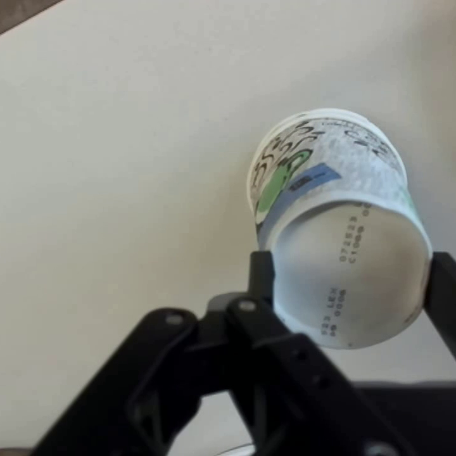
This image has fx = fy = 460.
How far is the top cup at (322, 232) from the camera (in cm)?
15.9
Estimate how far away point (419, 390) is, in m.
0.095
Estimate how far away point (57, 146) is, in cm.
29.1
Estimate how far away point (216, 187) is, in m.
0.297
